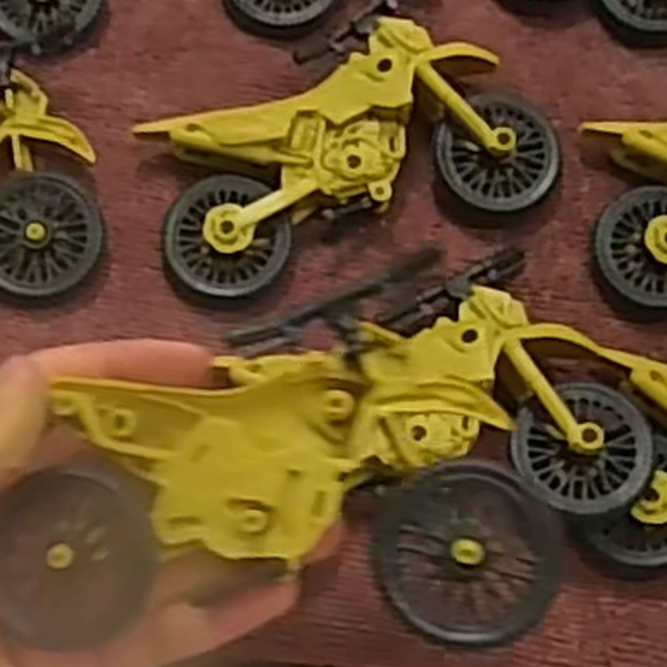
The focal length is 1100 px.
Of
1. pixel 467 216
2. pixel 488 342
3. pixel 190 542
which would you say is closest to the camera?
pixel 190 542

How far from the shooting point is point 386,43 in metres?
0.323

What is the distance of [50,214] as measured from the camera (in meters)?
0.313

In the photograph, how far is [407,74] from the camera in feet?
1.043

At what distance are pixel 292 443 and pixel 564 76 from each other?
17.1 cm

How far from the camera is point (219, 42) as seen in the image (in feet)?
1.127

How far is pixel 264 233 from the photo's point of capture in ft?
1.041

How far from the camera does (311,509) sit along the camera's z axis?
0.758ft

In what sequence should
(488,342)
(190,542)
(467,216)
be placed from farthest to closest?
1. (467,216)
2. (488,342)
3. (190,542)

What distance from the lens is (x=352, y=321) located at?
0.236 meters

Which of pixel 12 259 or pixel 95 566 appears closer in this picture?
pixel 95 566

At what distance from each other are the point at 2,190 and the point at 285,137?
0.273 feet

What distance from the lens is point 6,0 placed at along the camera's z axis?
1.093 feet

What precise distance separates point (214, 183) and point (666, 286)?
13.4cm

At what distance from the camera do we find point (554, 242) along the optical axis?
0.330 meters

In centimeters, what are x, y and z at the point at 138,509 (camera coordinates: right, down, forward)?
(-4.2, 3.8, 23.4)

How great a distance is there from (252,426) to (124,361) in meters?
0.032

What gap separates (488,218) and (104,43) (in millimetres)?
131

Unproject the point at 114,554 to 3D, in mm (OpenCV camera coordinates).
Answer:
(-47, 47, 232)

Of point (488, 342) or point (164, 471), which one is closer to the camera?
point (164, 471)

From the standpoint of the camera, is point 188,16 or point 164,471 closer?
point 164,471

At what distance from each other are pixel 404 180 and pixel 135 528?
14.4cm

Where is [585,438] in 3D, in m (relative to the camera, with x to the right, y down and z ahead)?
(0.065, 0.027, 0.286)
